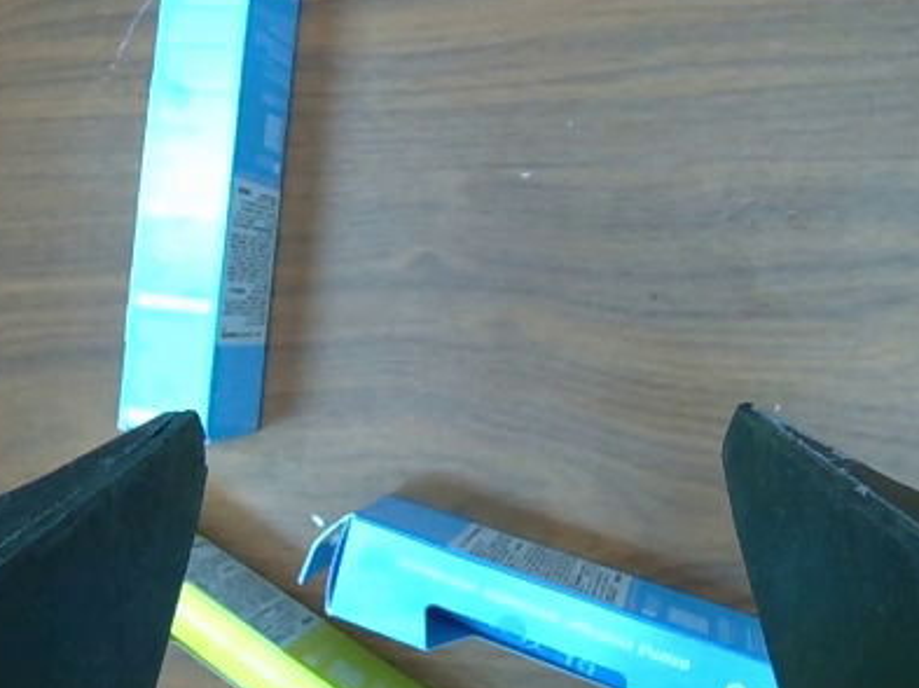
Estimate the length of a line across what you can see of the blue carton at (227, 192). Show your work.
Real size ≈ 4.5 cm
Edge pixels: (141, 184), (278, 197)
Size in pixels = √((278 − 141)² + (197 − 184)²) = 138 px
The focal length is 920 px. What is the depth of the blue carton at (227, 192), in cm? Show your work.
Distance = focal length × real size / size in pixels = 920 × 4.5 / 138 = 30.0 cm
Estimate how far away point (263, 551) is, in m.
0.327
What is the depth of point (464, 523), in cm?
30.1
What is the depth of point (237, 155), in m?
0.292
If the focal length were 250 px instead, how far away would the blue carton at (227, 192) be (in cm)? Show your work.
Distance = focal length × real size / size in pixels = 250 × 4.5 / 138 = 8.2 cm
